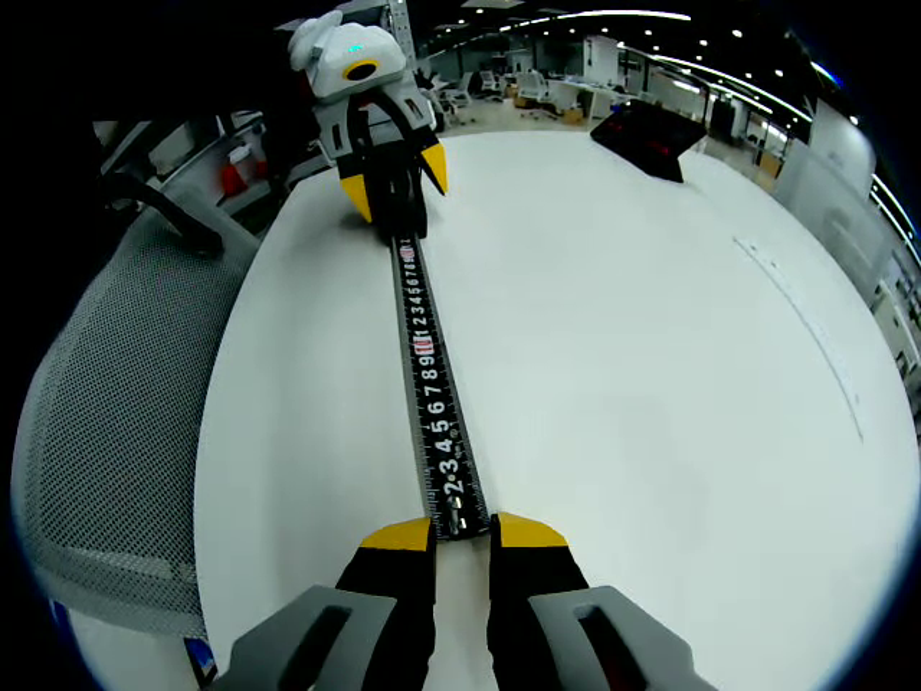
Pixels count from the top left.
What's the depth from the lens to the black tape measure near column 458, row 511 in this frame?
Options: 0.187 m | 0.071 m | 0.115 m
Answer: 0.115 m
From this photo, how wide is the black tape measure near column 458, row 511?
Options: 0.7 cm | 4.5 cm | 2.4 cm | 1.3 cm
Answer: 2.4 cm
